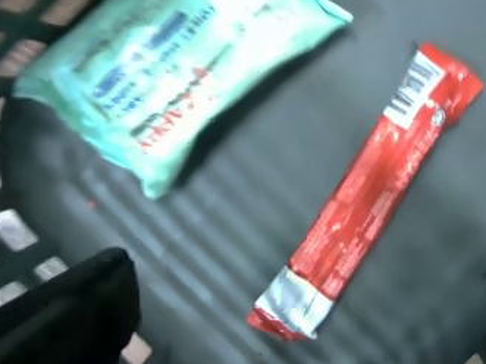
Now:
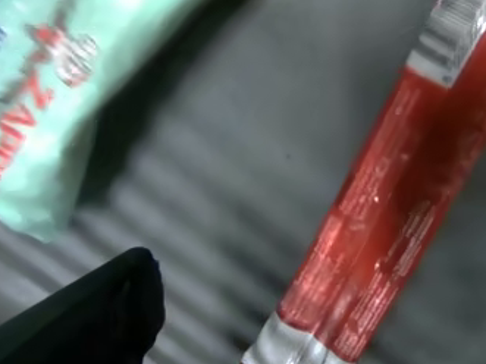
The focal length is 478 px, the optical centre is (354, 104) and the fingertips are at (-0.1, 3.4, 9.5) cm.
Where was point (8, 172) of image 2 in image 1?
[158, 144]
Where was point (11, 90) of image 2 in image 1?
[176, 98]
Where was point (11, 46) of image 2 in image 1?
[181, 75]
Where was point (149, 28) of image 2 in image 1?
[253, 77]
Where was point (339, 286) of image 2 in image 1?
[330, 247]
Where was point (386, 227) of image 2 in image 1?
[363, 207]
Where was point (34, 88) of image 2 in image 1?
[189, 99]
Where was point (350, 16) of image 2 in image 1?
[353, 86]
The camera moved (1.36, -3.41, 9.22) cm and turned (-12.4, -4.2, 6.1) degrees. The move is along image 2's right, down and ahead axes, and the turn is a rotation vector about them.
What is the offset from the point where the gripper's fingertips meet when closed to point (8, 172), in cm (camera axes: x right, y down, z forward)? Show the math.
Same point in image 1: (158, 144)
Lens distortion: small
Without the rotation = (158, 144) rotated by (12.4, 4.2, -6.1) degrees = (197, 59)
Shift in x = 197 - 8 = 189 px
Pixels from centre = 197 - 354 = -157 px
Depth = (focal length * move right - pixels from centre * move ahead) / shift = (478 * 1.36 - (-157) * 9.22) / 189 = (650.08 - (-1447.54)) / 189 = 2097.62 / 189 = 11.1 cm
Right of the camera ~ -8.2 cm
Down from the camera ~ 1.6 cm
Offset = (right, down, depth) - fingertips = (-8.2, 1.6, 11.1) - (-0.1, 3.4, 9.5) = (-8.1, -1.8, 1.6) cm
Between the fingers? no
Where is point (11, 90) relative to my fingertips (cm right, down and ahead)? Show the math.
Same point in image 1: (176, 98)
Lens distortion: small
Without the rotation = (176, 98) rotated by (12.4, 4.2, -6.1) degrees = (206, 12)
Shift in x = 206 - 11 = 195 px
Pixels from centre = 206 - 354 = -148 px
Depth = (focal length * move right - pixels from centre * move ahead) / shift = (478 * 1.36 - (-148) * 9.22) / 195 = (650.08 - (-1364.56)) / 195 = 2014.64 / 195 = 10.3 cm
Right of the camera = (x - centre x) * depth / focal length = (11 - 354) * 10.3 / 478 = -7.4 cm
Down from the camera = (y - centre y) * depth / focal length = (90 - 104) * 10.3 / 478 = -0.3 cm
Offset = (right, down, depth) - fingertips = (-7.4, -0.3, 10.3) - (-0.1, 3.4, 9.5) = (-7.3, -3.7, 0.8) cm
Between the fingers? no
